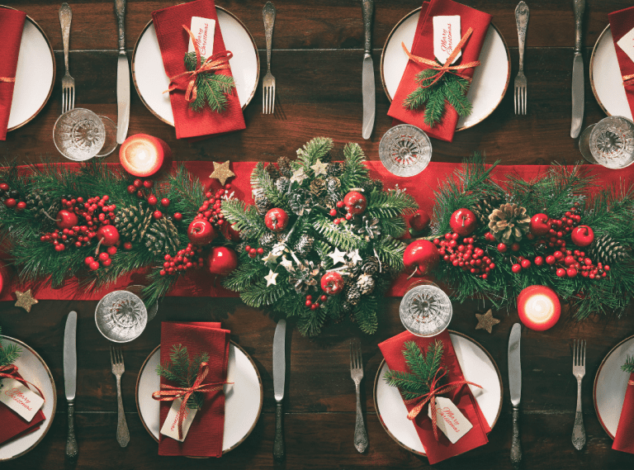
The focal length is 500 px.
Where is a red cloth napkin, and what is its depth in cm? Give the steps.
Location: (213, 401)
Edge pixels: (198, 455), (200, 321)
Apparent size = √((200 - 198)² + (455 - 321)²) = 134 px
Actual size ≈ 21.5 cm
Depth = focal length · actual size / apparent size = 500 · 21.5 / 134 = 80.2 cm
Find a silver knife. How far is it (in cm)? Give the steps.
Location: (70, 379)
Edge pixels: (70, 313), (72, 458)
Apparent size = √((72 - 70)² + (458 - 313)²) = 145 px
Actual size ≈ 23.7 cm
Depth = focal length · actual size / apparent size = 500 · 23.7 / 145 = 81.7 cm
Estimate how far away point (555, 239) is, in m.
0.762
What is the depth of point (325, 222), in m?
0.737
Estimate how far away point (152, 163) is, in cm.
78.8
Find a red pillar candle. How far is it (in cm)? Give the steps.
Location: (144, 154)
Edge pixels: (119, 155), (171, 154)
Apparent size = √((171 - 119)² + (155 - 154)²) = 52 px
Actual size ≈ 8.2 cm
Depth = focal length · actual size / apparent size = 500 · 8.2 / 52 = 78.8 cm
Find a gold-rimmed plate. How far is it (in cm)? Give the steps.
Location: (470, 370)
Edge pixels: (380, 420), (497, 367)
Apparent size = √((497 - 380)² + (420 - 367)²) = 128 px
Actual size ≈ 20.8 cm
Depth = focal length · actual size / apparent size = 500 · 20.8 / 128 = 81.2 cm
